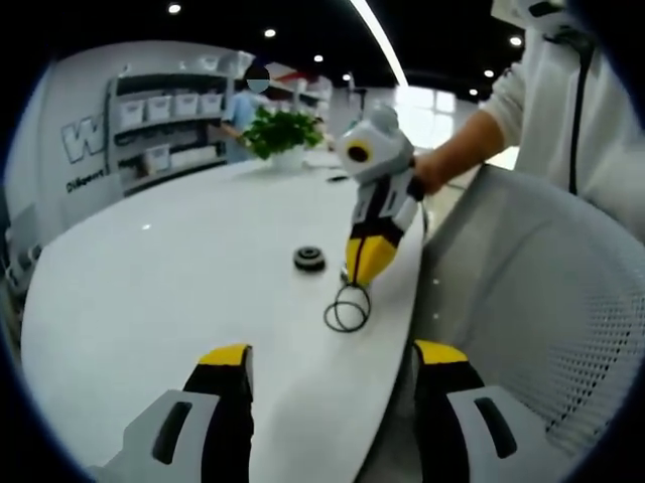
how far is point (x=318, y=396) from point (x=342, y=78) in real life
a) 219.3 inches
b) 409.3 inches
a

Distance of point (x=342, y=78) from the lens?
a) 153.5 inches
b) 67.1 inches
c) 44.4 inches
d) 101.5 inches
a

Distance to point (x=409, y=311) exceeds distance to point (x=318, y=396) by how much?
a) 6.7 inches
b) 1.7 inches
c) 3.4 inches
c

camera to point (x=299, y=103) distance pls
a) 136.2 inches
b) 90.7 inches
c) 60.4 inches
a

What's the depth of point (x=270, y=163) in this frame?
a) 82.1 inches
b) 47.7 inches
b

